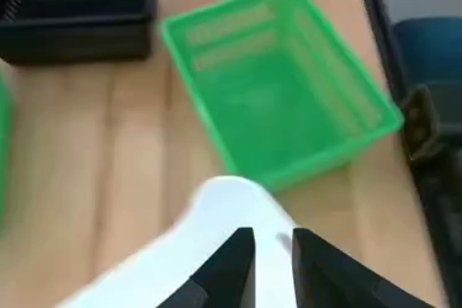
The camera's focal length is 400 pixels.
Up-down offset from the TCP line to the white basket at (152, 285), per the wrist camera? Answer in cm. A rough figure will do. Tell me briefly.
Target offset 8 cm down.
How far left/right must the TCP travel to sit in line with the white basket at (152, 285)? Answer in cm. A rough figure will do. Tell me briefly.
My estimate is 6 cm left.
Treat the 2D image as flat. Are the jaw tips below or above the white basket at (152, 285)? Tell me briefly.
In the 2D image, the jaw tips are above the white basket at (152, 285).
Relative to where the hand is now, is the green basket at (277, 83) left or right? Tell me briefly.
From what I can see, right.
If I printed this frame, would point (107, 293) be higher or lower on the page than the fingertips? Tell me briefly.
In the frame, point (107, 293) appears lower than the fingertips.
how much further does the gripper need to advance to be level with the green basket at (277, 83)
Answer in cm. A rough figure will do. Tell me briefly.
25 cm along the approach axis.
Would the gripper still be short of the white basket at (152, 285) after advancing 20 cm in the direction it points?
No
